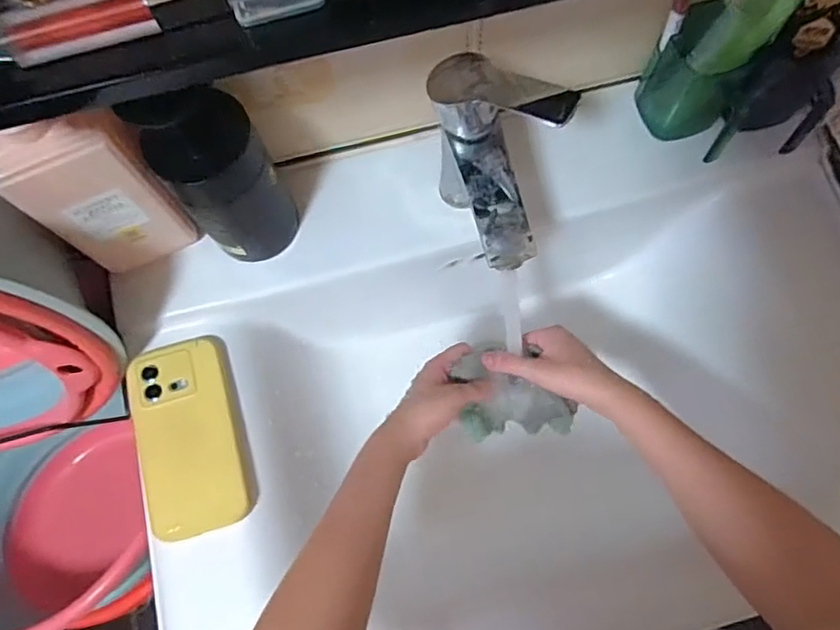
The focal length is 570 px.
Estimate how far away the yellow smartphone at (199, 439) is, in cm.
51.2
